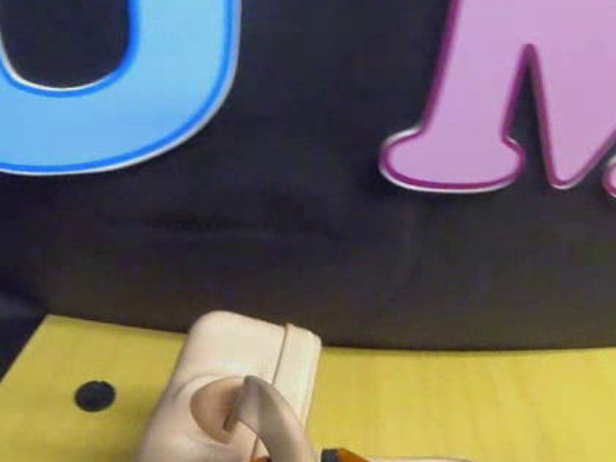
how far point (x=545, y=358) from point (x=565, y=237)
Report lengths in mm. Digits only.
308
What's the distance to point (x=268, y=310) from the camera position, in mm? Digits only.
508
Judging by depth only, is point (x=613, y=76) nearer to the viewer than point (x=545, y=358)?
yes
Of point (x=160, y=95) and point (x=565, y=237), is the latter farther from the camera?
yes
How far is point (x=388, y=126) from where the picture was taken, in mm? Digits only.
327
